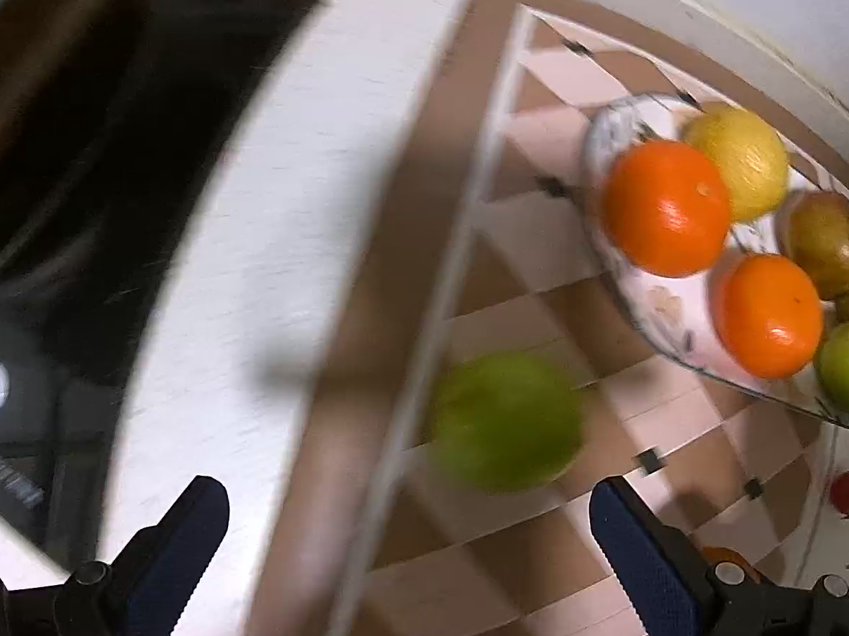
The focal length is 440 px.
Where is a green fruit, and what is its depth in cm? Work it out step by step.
Position in the image: (504, 419)
Opposite edges: (504, 492), (507, 350)
Size in pixels = √((507 − 504)² + (492 − 350)²) = 142 px
True size ≈ 5.0 cm
Distance from the camera = focal length × true size ÷ size in pixels = 440 × 5.0 ÷ 142 = 15.5 cm
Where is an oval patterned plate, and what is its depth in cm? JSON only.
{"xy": [678, 308], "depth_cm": 18.6}
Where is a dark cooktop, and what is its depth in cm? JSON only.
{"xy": [173, 149], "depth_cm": 20.1}
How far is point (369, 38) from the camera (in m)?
0.217
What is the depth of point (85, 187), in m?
0.192
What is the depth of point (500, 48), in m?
0.216
